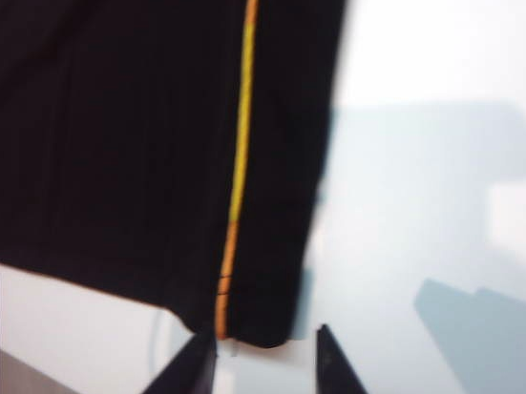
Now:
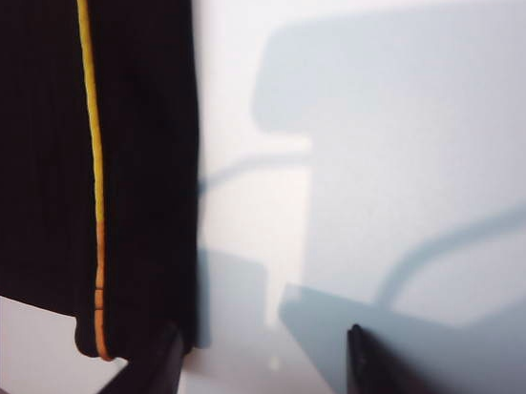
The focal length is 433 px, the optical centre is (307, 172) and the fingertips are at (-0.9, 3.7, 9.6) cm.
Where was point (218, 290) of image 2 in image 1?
[314, 290]
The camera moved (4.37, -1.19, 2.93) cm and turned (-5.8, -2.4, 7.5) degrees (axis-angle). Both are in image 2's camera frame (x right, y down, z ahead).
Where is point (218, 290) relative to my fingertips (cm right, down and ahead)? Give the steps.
Match in image 1: (314, 290)
Lens distortion: small
Without the rotation = (314, 290) rotated by (5.8, 2.4, -7.5) degrees = (344, 241)
Disparity in x = 344 − 218 = 126 px
Pixels from centre = 344 − 307 = 37 px
Depth = (focal length × move right − pixels from centre × move ahead) / disparity = (433 × 4.37 − 37 × 2.93) / 126 = (1892.21 − 108.41) / 126 = 1783.8 / 126 = 14.2 cm
Right of the camera = (x − centre x) × depth / focal length = (218 − 307) × 14.2 / 433 = -2.9 cm
Down from the camera = (y − centre y) × depth / focal length = (290 − 172) × 14.2 / 433 = 3.9 cm
Offset = (right, down, depth) − fingertips = (-2.9, 3.9, 14.2) − (-0.9, 3.7, 9.6) = (-2.0, 0.2, 4.6) cm
Between the fingers? no
